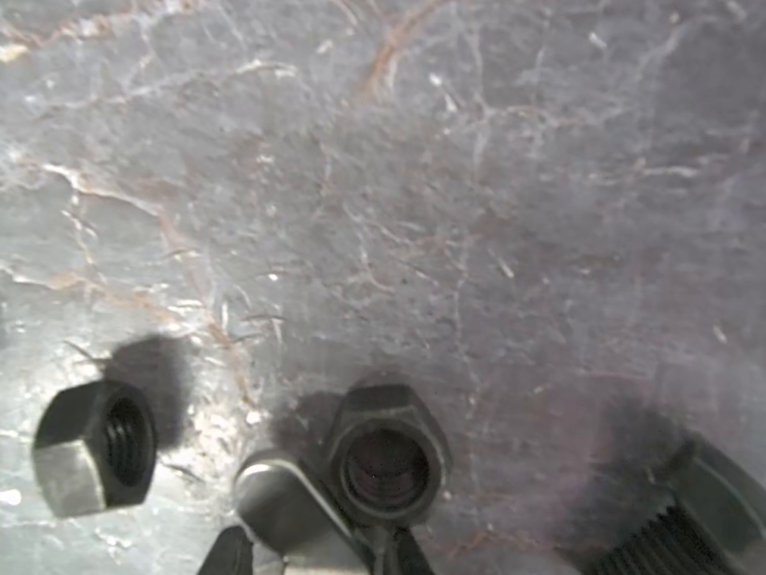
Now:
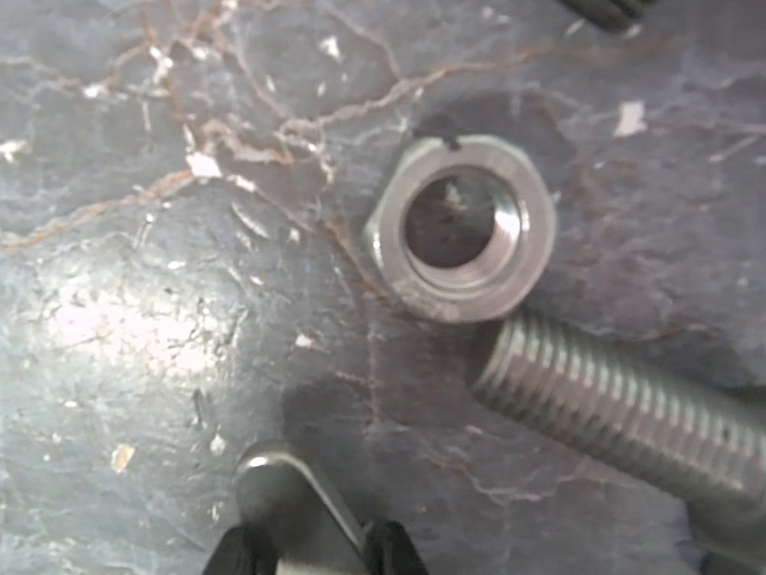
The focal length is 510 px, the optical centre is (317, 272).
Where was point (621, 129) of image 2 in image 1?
out of view
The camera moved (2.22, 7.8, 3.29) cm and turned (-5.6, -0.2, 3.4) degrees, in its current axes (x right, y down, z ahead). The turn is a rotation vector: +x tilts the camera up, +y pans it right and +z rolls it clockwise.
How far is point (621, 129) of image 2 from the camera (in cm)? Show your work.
Match in image 1: out of view, so can't triangulate
Depth ≈ 7.4 cm
